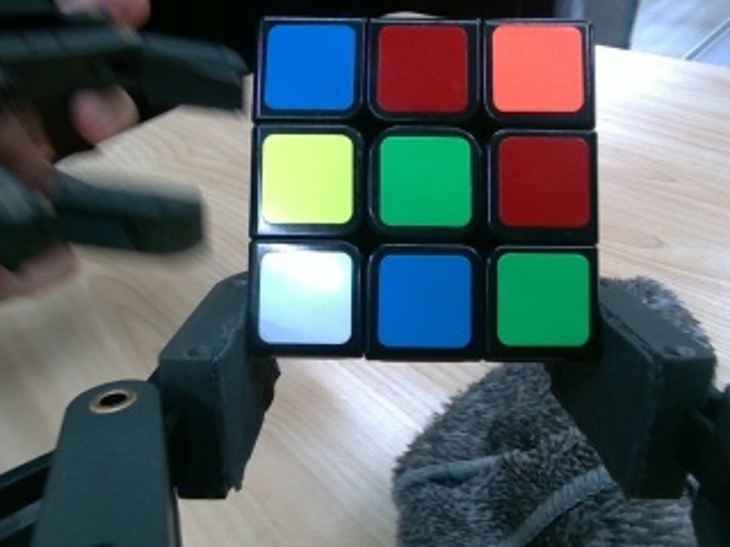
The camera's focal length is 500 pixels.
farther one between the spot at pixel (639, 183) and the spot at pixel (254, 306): spot at pixel (639, 183)
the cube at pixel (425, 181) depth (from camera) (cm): 8
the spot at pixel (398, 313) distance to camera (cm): 8
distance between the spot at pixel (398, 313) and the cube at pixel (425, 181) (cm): 2
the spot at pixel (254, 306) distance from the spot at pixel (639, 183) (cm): 30
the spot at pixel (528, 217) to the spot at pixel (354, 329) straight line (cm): 3
